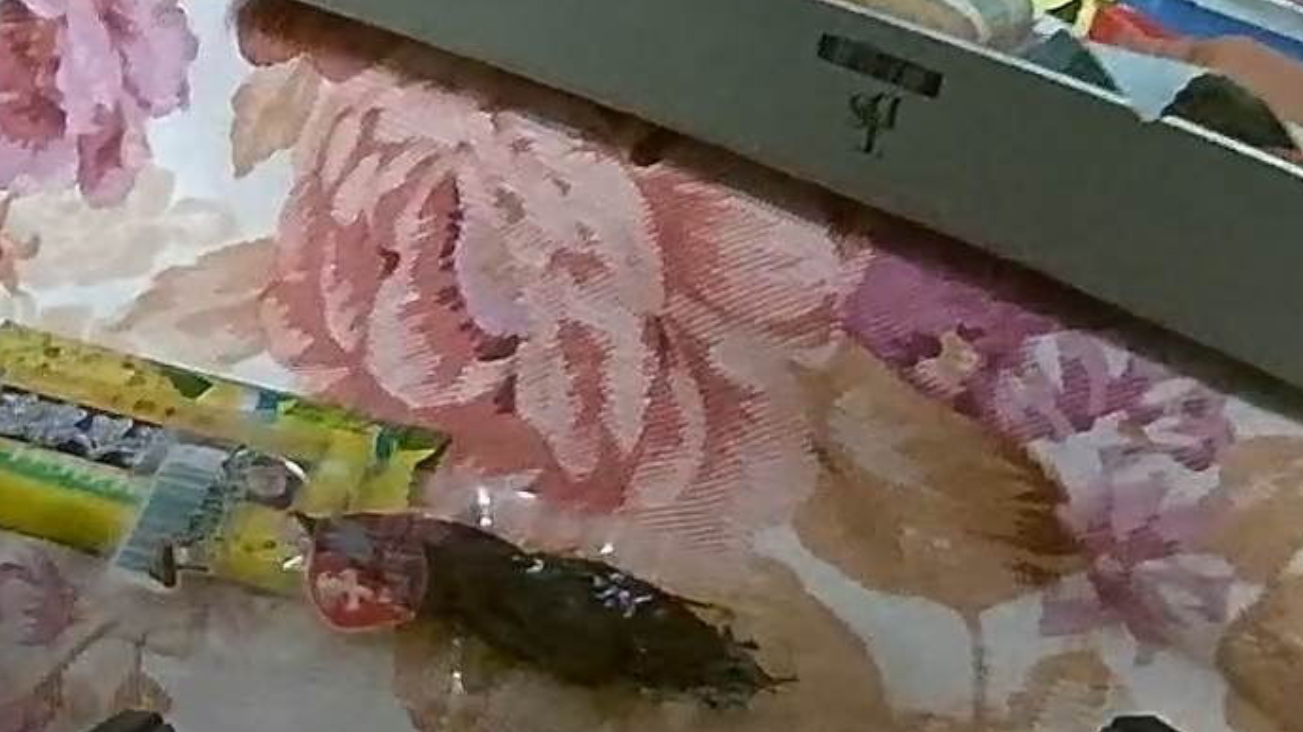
Since the dark snack won't move, the packet must go to the right in the image to meet it.
The answer for where the dark snack is vertically in the image relative to the packet is down.
